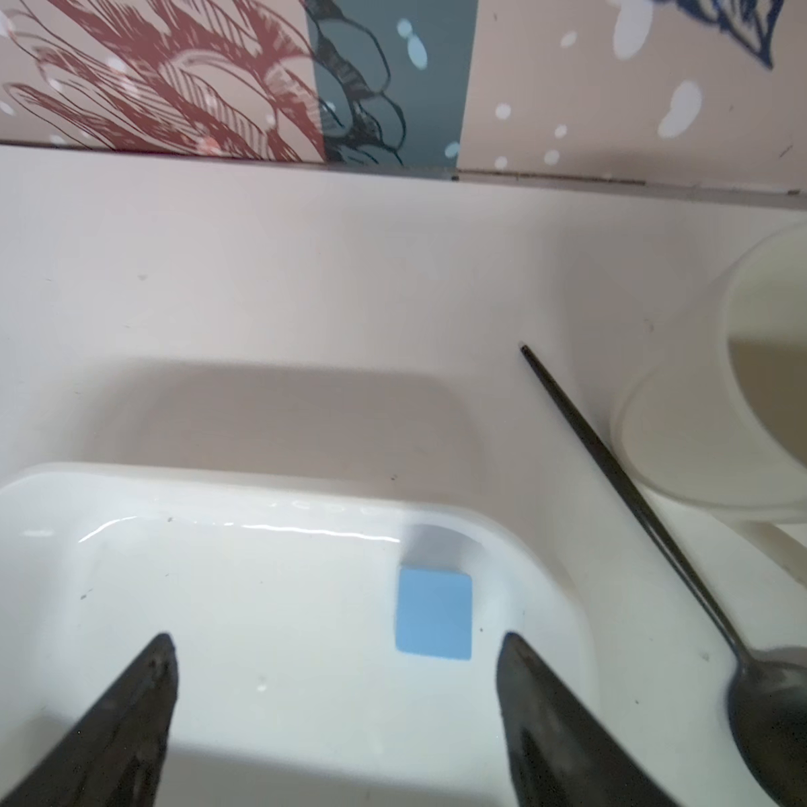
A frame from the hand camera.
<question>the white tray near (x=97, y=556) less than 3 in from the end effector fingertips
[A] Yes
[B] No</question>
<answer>B</answer>
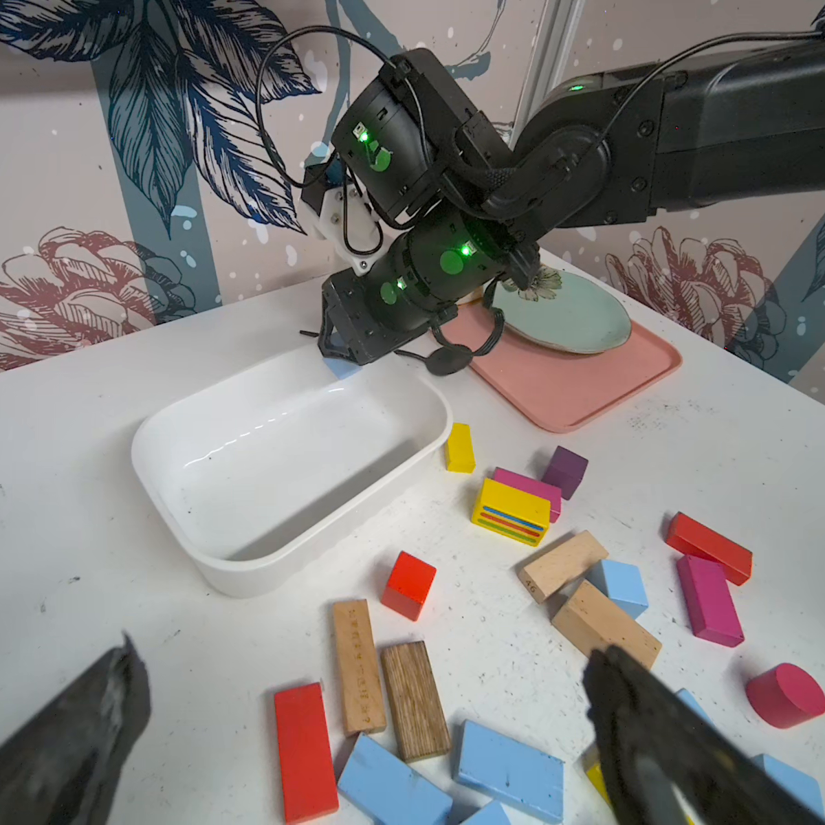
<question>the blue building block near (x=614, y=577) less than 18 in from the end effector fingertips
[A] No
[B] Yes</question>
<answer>B</answer>
